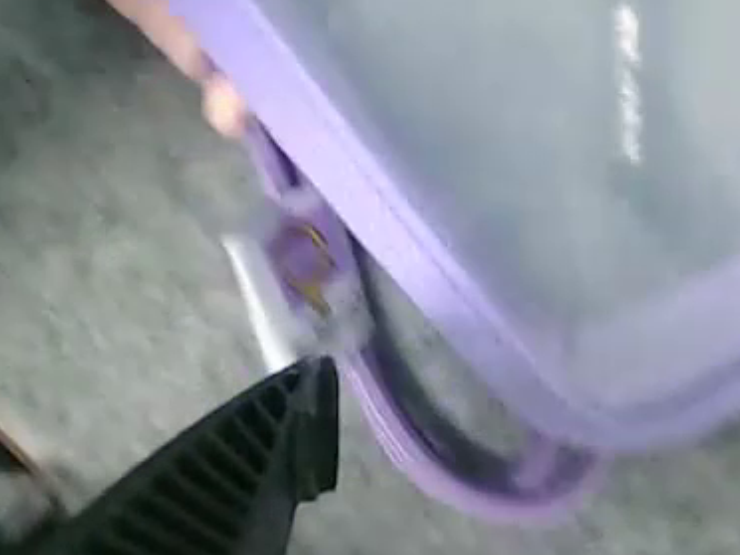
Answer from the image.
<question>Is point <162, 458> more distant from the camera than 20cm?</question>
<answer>no</answer>
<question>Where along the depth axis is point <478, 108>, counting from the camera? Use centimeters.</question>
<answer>15.5cm</answer>
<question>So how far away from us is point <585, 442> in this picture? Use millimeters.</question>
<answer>167mm</answer>
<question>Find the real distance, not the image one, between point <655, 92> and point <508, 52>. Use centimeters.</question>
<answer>2.7cm</answer>
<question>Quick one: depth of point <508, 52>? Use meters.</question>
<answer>0.153m</answer>
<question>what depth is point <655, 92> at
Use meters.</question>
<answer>0.153m</answer>
